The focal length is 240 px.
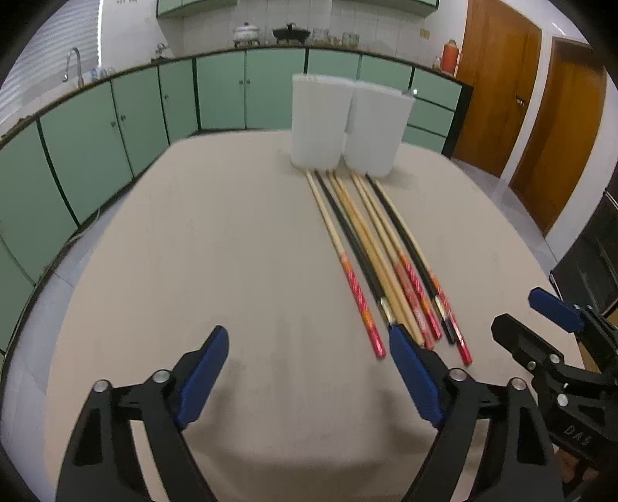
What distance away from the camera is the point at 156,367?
122 mm

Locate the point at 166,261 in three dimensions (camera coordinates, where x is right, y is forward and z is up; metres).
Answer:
(-0.124, 0.180, 0.001)

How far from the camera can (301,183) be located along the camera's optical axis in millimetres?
269

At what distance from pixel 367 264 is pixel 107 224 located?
136.5 centimetres

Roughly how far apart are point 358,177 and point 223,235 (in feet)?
0.604

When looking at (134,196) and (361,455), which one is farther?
(134,196)

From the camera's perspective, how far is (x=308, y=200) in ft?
0.814

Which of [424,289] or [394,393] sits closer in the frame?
[394,393]

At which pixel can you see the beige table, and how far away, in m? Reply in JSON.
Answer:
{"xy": [192, 251], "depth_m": 0.189}

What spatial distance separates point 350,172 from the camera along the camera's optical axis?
0.298m

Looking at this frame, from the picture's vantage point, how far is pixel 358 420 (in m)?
0.115

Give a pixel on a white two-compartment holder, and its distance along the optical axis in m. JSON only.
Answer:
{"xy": [347, 128], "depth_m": 0.253}

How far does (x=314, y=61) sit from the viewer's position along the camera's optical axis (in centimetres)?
117.3

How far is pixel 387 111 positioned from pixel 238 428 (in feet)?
1.064

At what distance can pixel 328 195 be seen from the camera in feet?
0.830

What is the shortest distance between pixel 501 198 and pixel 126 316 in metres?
2.348

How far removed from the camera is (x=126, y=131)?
92.0cm

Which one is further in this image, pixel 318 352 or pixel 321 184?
pixel 321 184

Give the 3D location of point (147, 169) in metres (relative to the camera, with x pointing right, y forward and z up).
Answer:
(-1.096, 1.245, 0.631)
